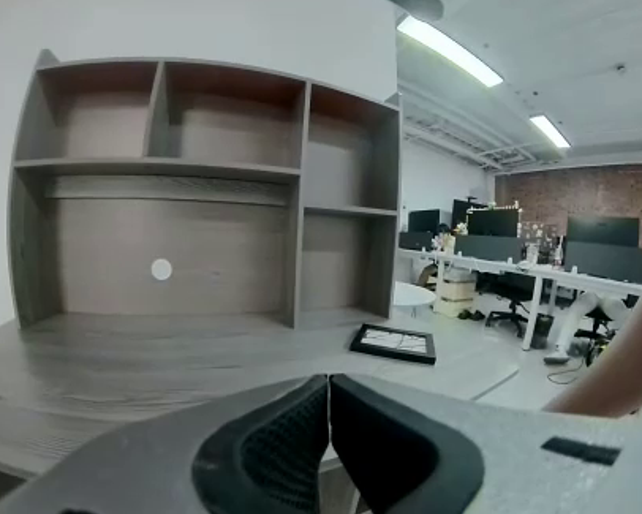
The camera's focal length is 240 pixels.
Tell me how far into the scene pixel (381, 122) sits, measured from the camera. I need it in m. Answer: Close to 0.622 m.
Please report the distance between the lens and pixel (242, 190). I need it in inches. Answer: Approximately 21.6 in.
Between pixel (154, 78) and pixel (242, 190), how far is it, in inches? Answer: It comes to 13.2 in.
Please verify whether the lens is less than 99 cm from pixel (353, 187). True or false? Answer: True.
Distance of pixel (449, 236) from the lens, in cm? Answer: It's roughly 290.0 cm from the lens.
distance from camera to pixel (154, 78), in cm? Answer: The camera is 38.8 cm from pixel (154, 78).
